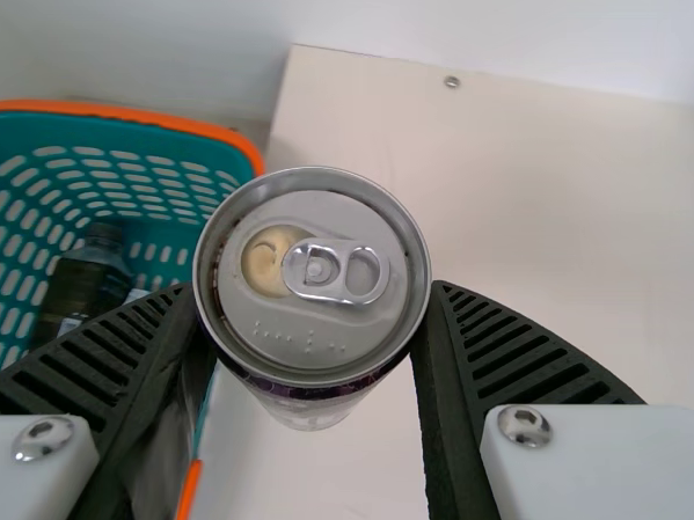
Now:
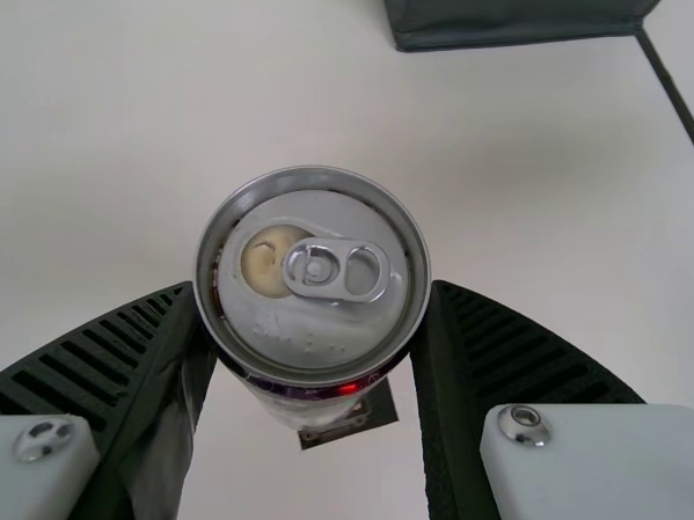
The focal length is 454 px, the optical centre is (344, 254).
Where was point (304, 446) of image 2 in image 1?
out of view
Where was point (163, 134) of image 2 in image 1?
[540, 245]
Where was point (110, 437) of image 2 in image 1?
on the gripper
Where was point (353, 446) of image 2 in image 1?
out of view
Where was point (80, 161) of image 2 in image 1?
[473, 248]
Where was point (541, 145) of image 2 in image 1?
out of view
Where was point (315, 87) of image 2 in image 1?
[676, 238]
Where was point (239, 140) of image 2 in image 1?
[601, 269]
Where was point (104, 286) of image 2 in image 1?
hidden
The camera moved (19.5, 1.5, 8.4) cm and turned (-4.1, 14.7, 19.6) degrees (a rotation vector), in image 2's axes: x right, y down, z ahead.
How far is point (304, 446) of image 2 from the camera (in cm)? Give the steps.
Same point in image 1: out of view, so can't triangulate
Estimated depth ≈ 30.1 cm
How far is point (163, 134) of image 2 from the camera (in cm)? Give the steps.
Same point in image 1: (540, 245)
Lens distortion: small
With the camera's turn undone = (540, 245) rotated by (4.1, -14.7, -19.6) degrees = (398, 172)
Shift in x = 398 - 163 = 235 px
Pixels from centre = 398 - 344 = 54 px
Depth = (focal length · move right - pixels from centre · move ahead) / shift = (454 · 19.5 - 54 · 8.4) / 235 = (8853 - 453.6) / 235 = 8399.4 / 235 = 35.7 cm
